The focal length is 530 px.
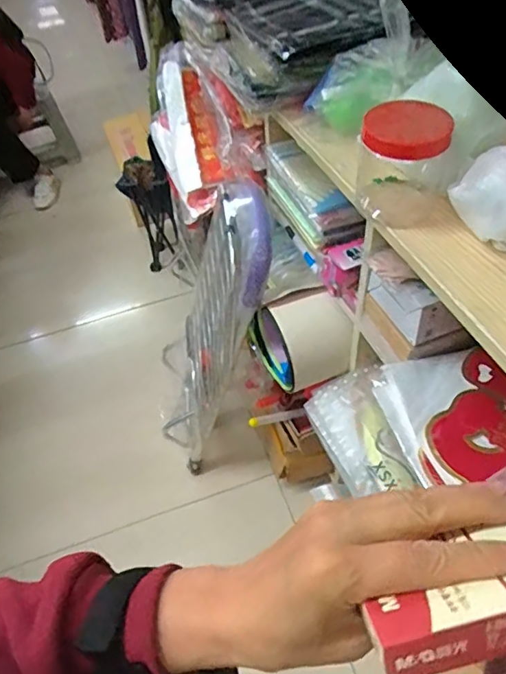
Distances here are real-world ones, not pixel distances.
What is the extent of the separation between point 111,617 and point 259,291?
0.791 metres

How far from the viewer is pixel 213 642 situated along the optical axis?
271 millimetres

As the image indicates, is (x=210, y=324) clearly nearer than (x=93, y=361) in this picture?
Yes

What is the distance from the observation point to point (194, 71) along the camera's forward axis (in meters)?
1.235

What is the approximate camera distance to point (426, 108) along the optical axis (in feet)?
2.056

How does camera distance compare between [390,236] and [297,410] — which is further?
[297,410]

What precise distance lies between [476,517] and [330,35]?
813 millimetres

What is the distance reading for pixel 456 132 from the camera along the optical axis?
646 mm

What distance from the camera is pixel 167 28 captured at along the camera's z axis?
5.253ft

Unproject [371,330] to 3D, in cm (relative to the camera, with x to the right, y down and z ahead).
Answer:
(19.7, -1.1, 89.2)

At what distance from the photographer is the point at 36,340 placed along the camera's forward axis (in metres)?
2.013

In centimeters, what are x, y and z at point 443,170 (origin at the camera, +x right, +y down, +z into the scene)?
(23.7, -20.6, 66.6)

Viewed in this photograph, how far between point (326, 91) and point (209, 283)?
458mm

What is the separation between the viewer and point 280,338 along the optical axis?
3.445 feet

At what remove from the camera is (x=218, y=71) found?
3.367 ft

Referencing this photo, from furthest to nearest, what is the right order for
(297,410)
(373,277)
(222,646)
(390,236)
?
(297,410) > (373,277) > (390,236) > (222,646)

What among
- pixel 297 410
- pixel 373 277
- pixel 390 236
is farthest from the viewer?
pixel 297 410

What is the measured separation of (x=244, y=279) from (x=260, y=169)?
0.275 m

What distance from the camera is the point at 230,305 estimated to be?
1057 mm

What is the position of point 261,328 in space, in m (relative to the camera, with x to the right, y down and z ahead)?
(0.018, -0.017, 1.090)

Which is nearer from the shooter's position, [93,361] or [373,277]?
[373,277]

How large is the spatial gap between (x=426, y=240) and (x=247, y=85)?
0.423 metres

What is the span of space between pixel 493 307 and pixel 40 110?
2.591m
